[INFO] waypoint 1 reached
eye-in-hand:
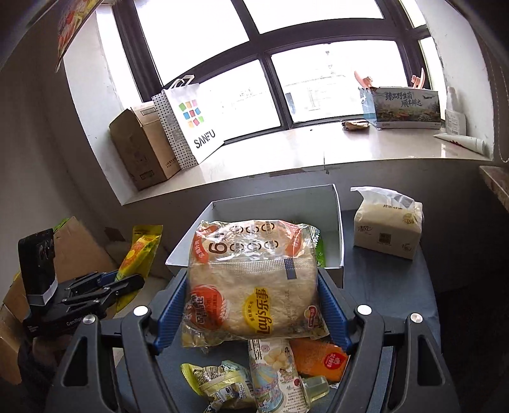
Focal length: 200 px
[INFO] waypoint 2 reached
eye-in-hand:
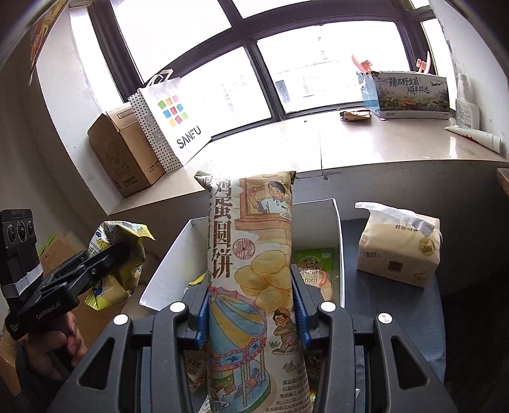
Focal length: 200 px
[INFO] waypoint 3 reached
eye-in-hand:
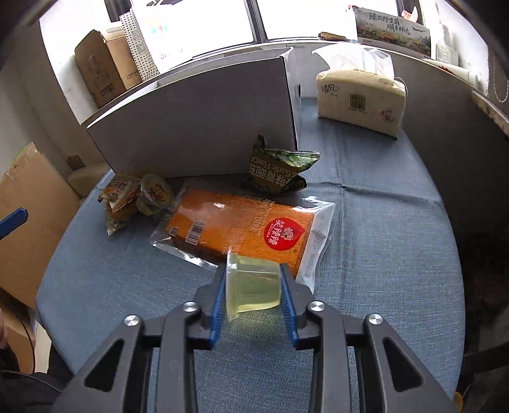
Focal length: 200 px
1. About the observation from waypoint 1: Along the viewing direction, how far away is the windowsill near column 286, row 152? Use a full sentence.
The camera is separated from the windowsill near column 286, row 152 by 57.8 cm.
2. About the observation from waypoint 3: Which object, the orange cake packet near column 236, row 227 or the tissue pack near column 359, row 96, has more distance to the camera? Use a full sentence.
Measured from the camera, the farther of the orange cake packet near column 236, row 227 and the tissue pack near column 359, row 96 is the tissue pack.
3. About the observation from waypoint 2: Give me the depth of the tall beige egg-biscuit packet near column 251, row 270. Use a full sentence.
The tall beige egg-biscuit packet near column 251, row 270 is at a depth of 9.1 cm.
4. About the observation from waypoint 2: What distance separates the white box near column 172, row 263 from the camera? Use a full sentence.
The depth at the white box near column 172, row 263 is 33.7 cm.
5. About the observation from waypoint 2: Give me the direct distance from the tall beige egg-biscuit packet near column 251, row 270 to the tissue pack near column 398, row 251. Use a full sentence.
As the crow flies, the tall beige egg-biscuit packet near column 251, row 270 to the tissue pack near column 398, row 251 is 24.0 cm.
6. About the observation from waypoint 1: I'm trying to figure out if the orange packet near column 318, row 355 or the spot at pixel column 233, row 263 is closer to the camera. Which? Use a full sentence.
Weighing the orange packet near column 318, row 355 against the spot at pixel column 233, row 263 for camera distance, the nearer is the spot at pixel column 233, row 263.
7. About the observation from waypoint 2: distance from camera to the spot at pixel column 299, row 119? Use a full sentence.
The range from the camera to the spot at pixel column 299, row 119 is 71.7 cm.
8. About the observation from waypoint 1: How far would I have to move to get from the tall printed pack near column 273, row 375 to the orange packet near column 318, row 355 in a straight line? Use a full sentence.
The direct distance between the tall printed pack near column 273, row 375 and the orange packet near column 318, row 355 works out to 7.1 cm.
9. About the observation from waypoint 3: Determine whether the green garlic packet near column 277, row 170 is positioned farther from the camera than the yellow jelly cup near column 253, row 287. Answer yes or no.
yes
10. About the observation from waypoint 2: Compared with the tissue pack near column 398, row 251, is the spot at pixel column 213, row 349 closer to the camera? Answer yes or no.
yes
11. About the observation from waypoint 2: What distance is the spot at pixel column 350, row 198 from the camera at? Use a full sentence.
In camera coordinates, the spot at pixel column 350, row 198 has a depth of 35.9 cm.
